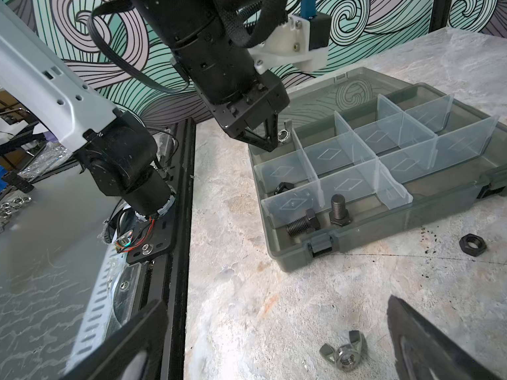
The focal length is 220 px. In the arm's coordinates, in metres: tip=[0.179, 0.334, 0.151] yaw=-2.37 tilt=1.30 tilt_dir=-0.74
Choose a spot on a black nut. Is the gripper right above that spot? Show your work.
Black nut: pixel (473, 244)
Spot straight below the gripper: (309, 376)
Offset right in the picture ≈ 0.178 m
Offset up in the picture ≈ 0.089 m
Picture right, in the arm's axes = (cos(yaw), sin(yaw)) = (cos(-2.37), sin(-2.37)) = (-0.717, -0.697)
Picture up, in the arm's axes = (-sin(yaw), cos(yaw)) = (0.697, -0.717)
Move = offset right × picture right + offset up × picture up = 0.178 × (-0.717, -0.697) + 0.089 × (0.697, -0.717) = (-0.066, -0.188) m
Goal = tip + move = (0.179, 0.334) + (-0.066, -0.188) = (0.113, 0.146) m
Length of the move = √((-0.066)² + (-0.188)²) = 0.199 m
Lined up (within 0.02 m)? 0.199 ≥ 0.02, so no
